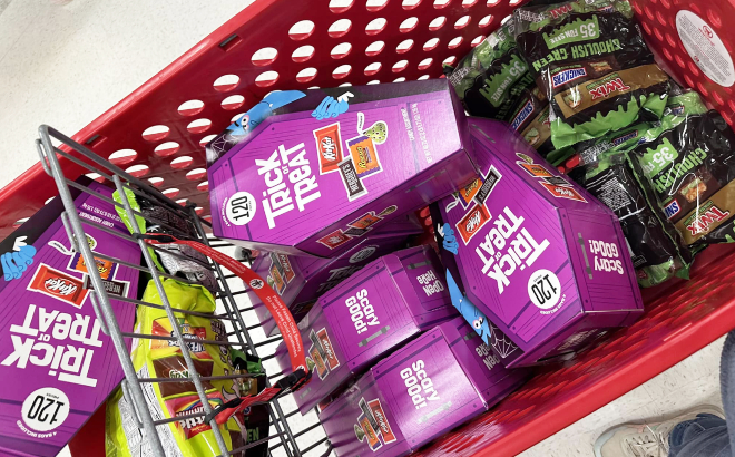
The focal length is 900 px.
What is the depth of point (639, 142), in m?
1.47
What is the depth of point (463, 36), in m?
1.59
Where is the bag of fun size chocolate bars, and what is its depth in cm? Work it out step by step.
Position in the image: (635, 213)
Edge pixels: (596, 145), (670, 276)
Apparent size = √((670 - 596)² + (276 - 145)²) = 150 px
Real size ≈ 23.8 cm
Depth = focal length · real size / apparent size = 900 · 23.8 / 150 = 142.8 cm
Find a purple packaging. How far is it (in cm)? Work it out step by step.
Position in the image: (336, 166)
Edge pixels: (212, 204), (466, 126)
Apparent size = √((466 - 212)² + (204 - 126)²) = 266 px
Real size ≈ 39.8 cm
Depth = focal length · real size / apparent size = 900 · 39.8 / 266 = 134.7 cm
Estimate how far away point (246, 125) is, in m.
1.43
